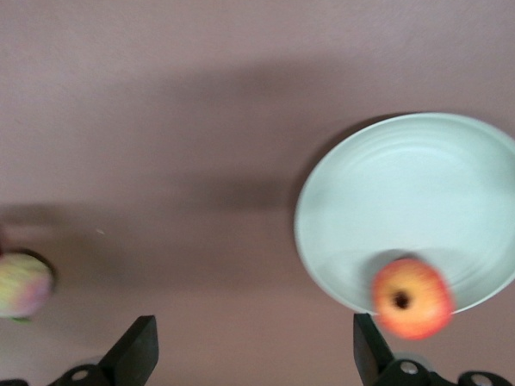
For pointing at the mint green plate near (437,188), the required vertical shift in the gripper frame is up.
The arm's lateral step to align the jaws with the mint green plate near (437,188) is 0.169 m right.
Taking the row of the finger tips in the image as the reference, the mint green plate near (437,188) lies above it.
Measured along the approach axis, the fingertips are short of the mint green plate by 0.167 m.
